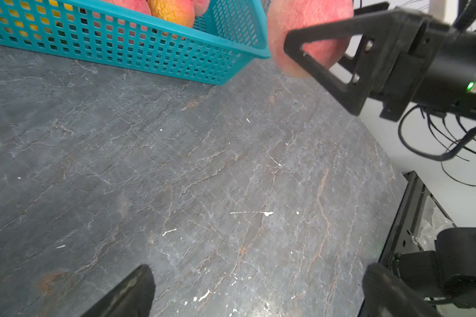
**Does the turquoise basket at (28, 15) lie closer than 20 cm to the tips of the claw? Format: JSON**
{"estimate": false}

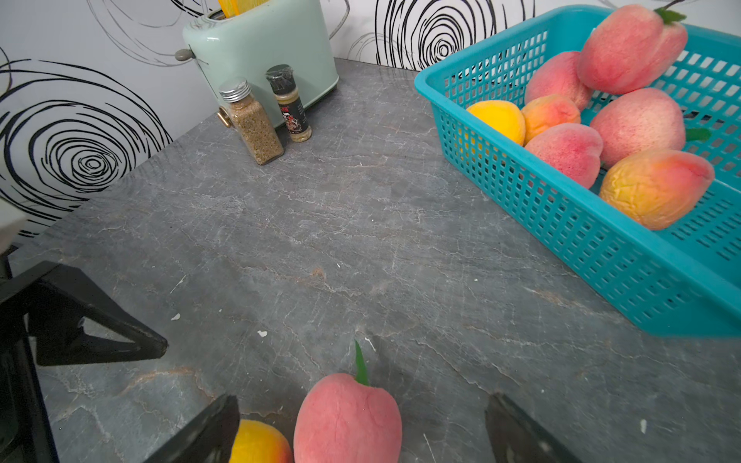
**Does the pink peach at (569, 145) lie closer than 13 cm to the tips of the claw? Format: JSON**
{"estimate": false}

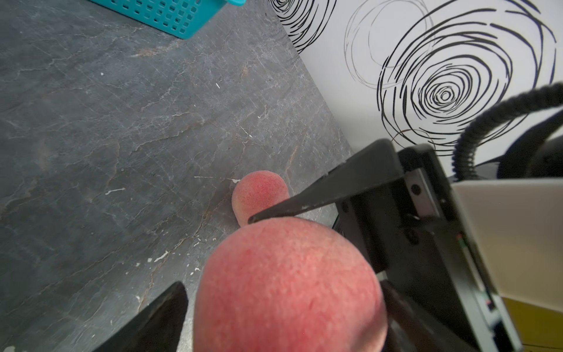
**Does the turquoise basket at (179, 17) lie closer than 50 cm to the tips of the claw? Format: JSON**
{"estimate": true}

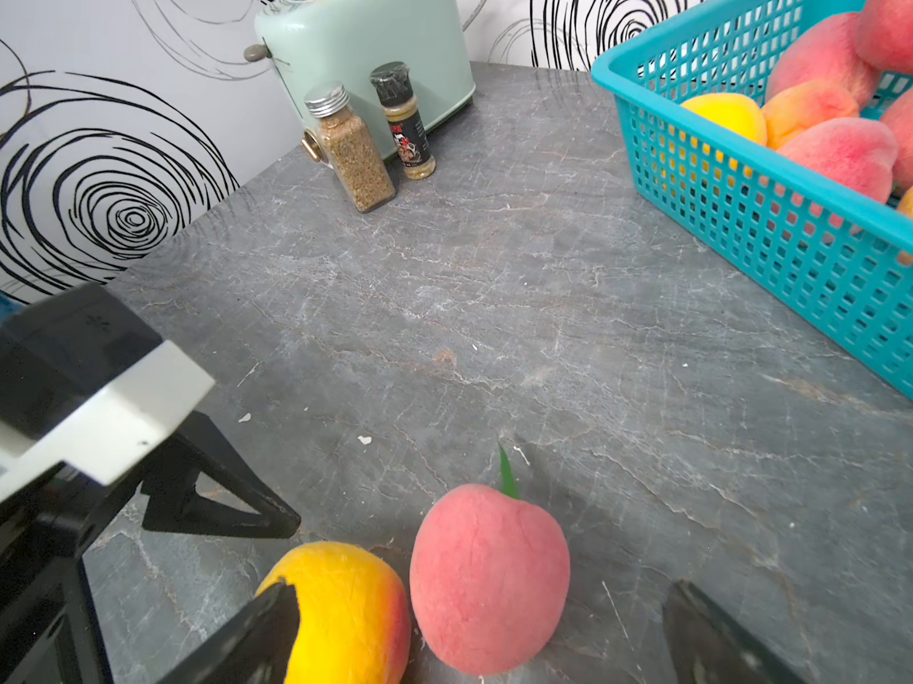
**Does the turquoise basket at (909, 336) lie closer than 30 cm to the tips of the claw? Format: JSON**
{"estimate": true}

